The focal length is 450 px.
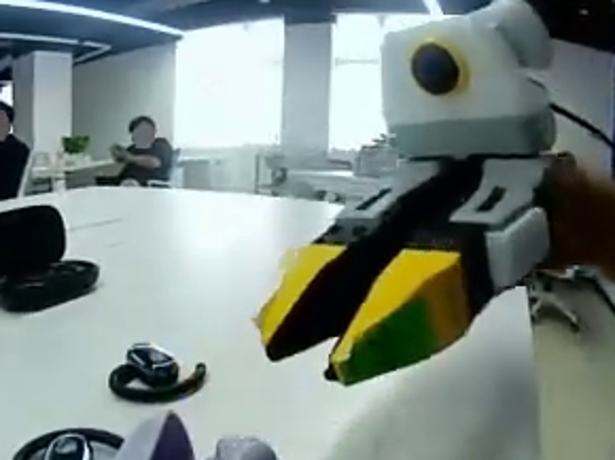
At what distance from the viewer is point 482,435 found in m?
0.17

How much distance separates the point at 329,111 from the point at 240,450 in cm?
487.5

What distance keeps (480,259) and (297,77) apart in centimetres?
503.4

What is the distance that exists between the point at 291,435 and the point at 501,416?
4.10 inches

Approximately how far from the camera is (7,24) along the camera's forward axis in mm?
3244

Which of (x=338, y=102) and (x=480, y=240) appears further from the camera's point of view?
(x=338, y=102)

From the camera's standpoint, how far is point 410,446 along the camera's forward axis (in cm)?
16.3

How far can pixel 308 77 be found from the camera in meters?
4.82

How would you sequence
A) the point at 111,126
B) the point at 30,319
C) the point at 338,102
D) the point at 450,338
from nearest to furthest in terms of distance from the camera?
the point at 450,338
the point at 30,319
the point at 338,102
the point at 111,126

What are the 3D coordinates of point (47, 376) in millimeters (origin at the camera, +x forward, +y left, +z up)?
(210, 145, -78)

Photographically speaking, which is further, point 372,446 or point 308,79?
point 308,79

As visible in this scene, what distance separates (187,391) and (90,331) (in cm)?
13.8

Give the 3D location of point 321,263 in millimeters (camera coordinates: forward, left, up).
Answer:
(138, -4, -10)

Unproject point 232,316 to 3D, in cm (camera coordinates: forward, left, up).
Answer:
(34.2, 5.9, -6.8)

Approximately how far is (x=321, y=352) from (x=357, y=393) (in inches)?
2.26

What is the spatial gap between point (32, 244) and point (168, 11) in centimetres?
431.0

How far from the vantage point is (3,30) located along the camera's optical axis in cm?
334.6

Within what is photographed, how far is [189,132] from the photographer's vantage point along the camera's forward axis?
5.44m

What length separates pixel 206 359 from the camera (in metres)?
0.25

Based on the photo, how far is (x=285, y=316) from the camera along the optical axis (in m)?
0.13

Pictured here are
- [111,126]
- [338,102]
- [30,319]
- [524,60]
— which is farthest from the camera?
[111,126]

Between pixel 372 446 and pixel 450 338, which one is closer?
pixel 450 338

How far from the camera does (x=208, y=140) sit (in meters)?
5.40
